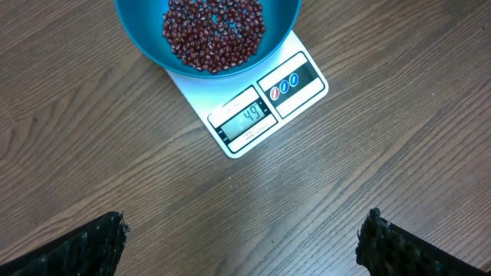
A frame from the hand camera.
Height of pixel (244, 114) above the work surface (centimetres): 1.8
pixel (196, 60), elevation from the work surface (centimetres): 4.6
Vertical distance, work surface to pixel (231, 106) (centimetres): 2.1
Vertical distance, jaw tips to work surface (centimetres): 22.1
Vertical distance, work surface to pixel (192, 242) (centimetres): 0.0
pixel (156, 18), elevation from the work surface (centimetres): 4.8
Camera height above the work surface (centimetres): 31.8
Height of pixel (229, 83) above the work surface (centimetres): 2.3
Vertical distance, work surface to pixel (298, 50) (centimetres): 2.2
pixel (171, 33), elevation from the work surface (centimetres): 4.6
